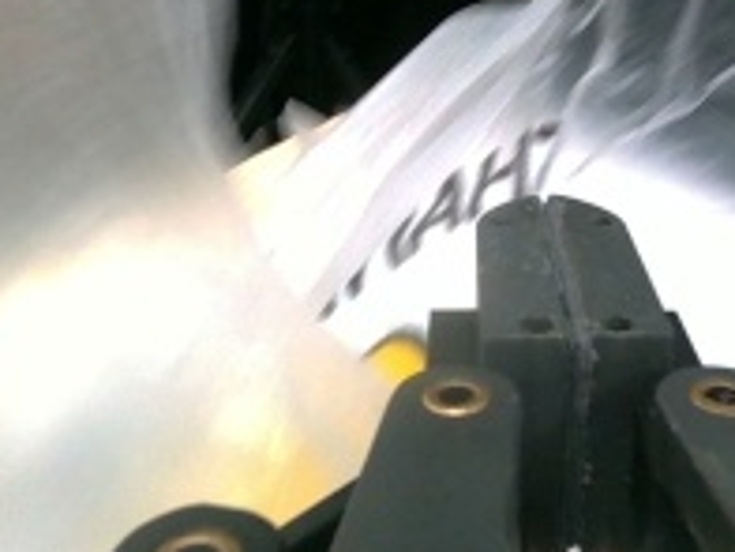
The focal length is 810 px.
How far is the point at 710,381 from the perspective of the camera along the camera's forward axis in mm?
72

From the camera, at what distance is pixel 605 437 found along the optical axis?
0.08 meters

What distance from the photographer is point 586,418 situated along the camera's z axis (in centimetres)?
7.8

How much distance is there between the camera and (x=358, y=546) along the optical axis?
0.06m

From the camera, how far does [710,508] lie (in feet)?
0.19

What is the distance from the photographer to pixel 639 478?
0.08m
